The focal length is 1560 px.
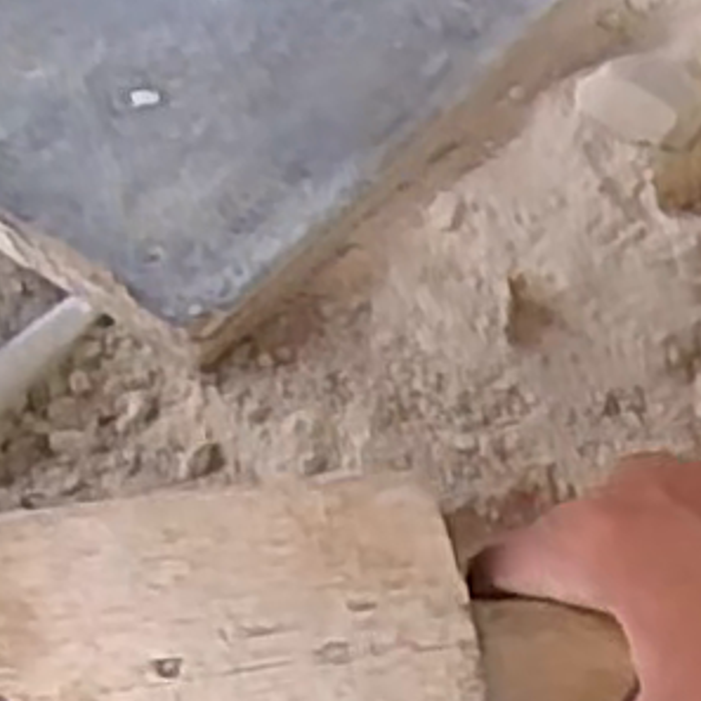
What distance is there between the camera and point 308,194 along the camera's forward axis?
0.551 metres

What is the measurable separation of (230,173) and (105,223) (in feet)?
0.159

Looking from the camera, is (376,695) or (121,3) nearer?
(376,695)

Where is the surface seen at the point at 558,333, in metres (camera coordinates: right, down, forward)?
(0.071, -0.006, 0.534)

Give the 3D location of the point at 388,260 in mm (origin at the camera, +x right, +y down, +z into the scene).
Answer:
(13, -32, 550)

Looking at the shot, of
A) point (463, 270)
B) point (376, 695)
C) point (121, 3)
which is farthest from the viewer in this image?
point (121, 3)

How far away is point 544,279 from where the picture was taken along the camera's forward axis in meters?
0.540

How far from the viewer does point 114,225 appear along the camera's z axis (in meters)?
0.546

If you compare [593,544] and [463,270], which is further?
[463,270]

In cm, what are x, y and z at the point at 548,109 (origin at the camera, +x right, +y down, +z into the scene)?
(7.5, -9.1, 58.7)

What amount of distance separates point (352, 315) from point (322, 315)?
0.42 inches

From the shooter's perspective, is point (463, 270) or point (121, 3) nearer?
point (463, 270)

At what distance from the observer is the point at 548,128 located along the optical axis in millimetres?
582

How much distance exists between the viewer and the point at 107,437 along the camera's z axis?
20.53 inches

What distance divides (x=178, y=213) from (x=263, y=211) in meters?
0.030

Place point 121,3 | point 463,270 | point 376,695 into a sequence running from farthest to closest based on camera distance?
point 121,3
point 463,270
point 376,695

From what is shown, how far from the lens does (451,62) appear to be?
59.1 centimetres

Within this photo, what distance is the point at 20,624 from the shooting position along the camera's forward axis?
384 mm

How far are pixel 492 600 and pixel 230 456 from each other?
0.127 metres

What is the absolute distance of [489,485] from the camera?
19.50 inches

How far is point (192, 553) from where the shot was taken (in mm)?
397

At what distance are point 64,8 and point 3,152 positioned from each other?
3.08 inches

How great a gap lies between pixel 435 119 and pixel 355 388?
0.393 feet
